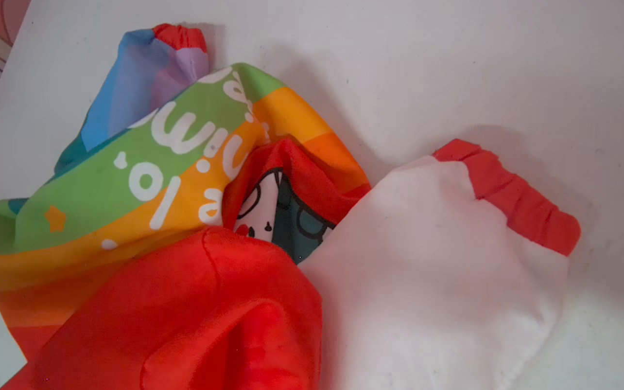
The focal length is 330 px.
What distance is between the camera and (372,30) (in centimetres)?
25.7

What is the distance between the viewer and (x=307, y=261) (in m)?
0.185

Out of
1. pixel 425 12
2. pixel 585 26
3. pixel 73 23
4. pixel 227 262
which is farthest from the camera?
pixel 73 23

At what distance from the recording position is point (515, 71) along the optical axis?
204 mm

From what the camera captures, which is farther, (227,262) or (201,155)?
(201,155)

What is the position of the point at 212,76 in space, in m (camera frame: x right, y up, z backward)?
(-0.064, 0.070, -0.225)

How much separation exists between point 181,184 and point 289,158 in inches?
2.61

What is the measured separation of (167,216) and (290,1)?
208 millimetres

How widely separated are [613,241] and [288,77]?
0.787 ft

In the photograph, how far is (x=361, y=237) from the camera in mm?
182

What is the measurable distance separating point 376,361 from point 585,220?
0.133 m

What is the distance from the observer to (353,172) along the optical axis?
21.5 centimetres

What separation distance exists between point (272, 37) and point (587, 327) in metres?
0.296

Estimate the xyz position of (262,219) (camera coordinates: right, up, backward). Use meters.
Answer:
(-0.030, -0.015, -0.205)

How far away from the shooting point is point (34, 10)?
0.516 m

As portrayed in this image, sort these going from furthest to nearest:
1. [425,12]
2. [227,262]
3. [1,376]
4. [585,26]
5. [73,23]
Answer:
1. [73,23]
2. [1,376]
3. [425,12]
4. [585,26]
5. [227,262]

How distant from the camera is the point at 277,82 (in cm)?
23.5

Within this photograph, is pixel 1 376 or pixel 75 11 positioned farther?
pixel 75 11

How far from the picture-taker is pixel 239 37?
31.7cm

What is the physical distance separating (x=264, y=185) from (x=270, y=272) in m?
0.067

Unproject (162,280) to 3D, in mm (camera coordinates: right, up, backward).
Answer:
(-78, -43, -173)

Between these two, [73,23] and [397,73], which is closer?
[397,73]

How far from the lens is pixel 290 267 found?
0.161 meters
